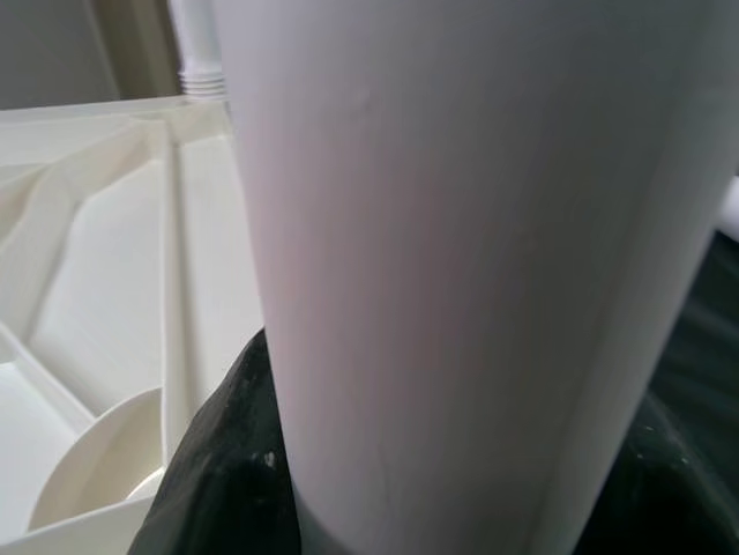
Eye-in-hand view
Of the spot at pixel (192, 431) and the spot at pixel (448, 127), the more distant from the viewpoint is the spot at pixel (192, 431).
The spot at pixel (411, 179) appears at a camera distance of four centimetres.
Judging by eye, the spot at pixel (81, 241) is twenty-three centimetres from the camera.
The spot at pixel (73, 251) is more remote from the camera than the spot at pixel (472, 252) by eighteen centimetres.
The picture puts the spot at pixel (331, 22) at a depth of four centimetres.
